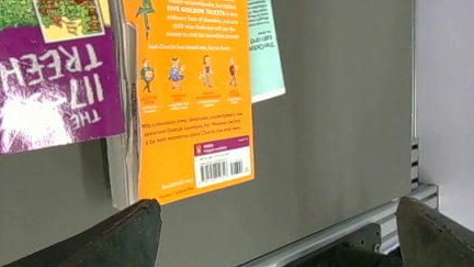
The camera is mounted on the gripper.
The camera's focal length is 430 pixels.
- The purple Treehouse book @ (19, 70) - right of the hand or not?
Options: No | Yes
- No
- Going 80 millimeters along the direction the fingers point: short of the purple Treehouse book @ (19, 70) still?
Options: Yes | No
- Yes
